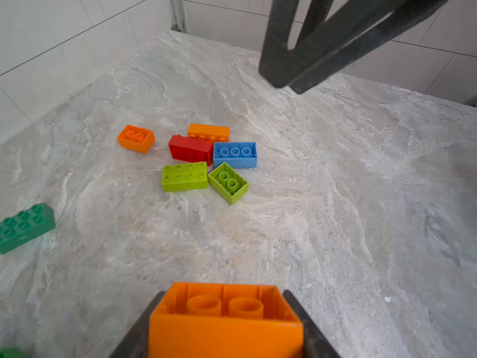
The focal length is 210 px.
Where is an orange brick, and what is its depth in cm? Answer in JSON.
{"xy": [225, 326], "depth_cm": 6.4}
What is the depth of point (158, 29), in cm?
57.8
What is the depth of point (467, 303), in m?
0.211
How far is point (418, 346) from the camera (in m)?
0.193
